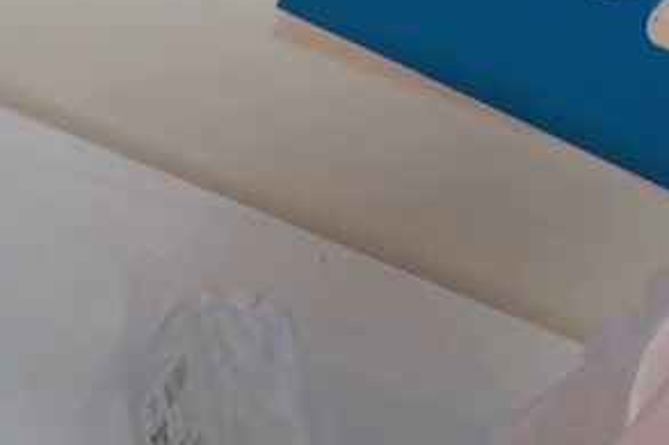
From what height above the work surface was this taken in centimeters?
37 cm.
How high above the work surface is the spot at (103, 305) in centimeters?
0 cm.
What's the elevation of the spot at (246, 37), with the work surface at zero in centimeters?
10 cm.
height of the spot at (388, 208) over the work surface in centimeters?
4 cm.
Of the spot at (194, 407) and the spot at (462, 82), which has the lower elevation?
The spot at (194, 407).
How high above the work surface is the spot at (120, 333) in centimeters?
0 cm.
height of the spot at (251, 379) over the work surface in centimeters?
8 cm.
